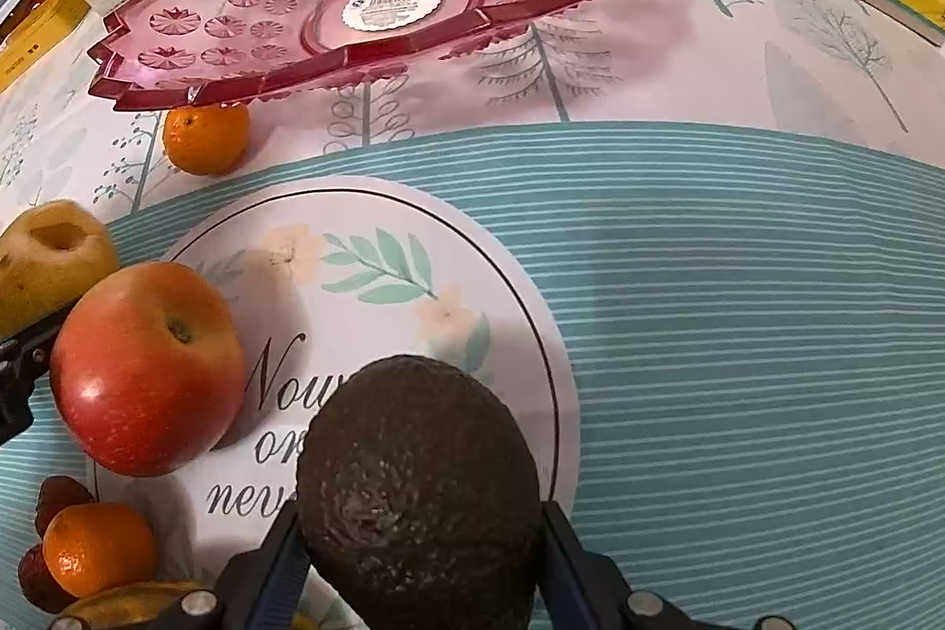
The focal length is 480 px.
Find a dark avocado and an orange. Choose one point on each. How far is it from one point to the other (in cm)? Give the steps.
Dark avocado: at (416, 469), depth: about 9.0 cm
Orange: at (205, 139), depth: about 16.5 cm
Offset in the image plane: about 14.9 cm
Depth offset = 16.5 - 9.0 = 7.5 cm
Straight-line distance = sqrt(offset in the image plane^2 + depth offset^2) = sqrt(14.9^2 + 7.5^2) = 16.7 cm
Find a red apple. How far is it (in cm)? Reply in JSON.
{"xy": [148, 364], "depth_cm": 11.7}
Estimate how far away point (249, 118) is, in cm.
17.8
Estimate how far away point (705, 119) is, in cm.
14.7
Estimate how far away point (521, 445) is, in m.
0.10
